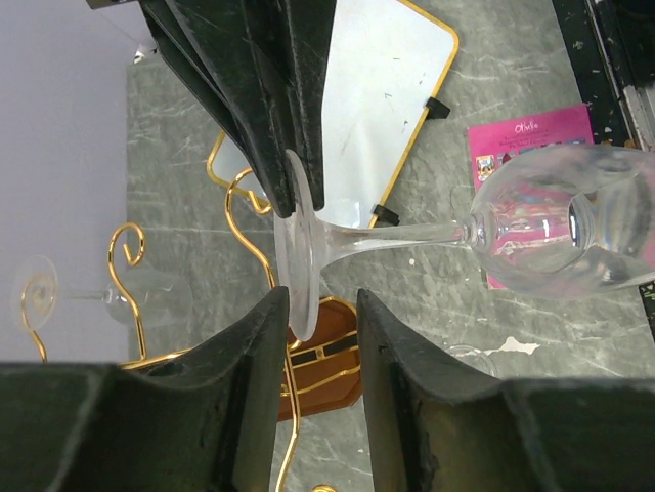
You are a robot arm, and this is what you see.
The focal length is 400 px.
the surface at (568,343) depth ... 42.1 cm.
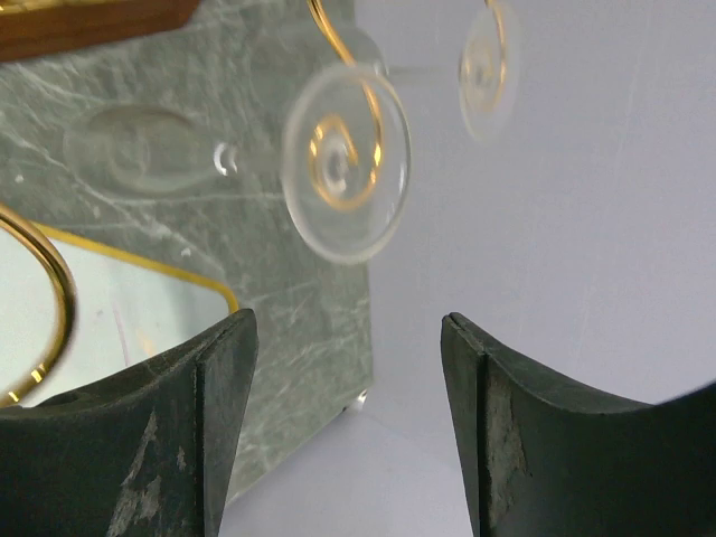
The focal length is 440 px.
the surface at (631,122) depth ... 35.7 cm.
